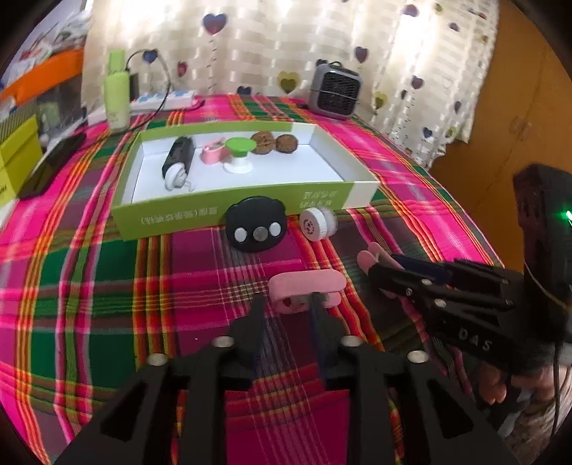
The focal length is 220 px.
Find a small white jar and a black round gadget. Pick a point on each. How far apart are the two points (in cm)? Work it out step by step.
Small white jar: pixel (317, 224), depth ≈ 16.5 cm
Black round gadget: pixel (255, 228), depth ≈ 15.4 cm
Offset in the image plane ≈ 4.6 cm
Depth offset = 16.5 − 15.4 = 1.1 cm
Total distance = √(offset in the image plane² + depth offset²) = √(4.6² + 1.1²) = 4.7 cm
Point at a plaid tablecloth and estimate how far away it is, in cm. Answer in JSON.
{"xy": [107, 286], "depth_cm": 11.6}
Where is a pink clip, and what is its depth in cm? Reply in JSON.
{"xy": [307, 287], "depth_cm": 12.7}
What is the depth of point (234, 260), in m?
0.156
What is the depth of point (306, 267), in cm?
16.4
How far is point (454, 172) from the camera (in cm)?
78.6
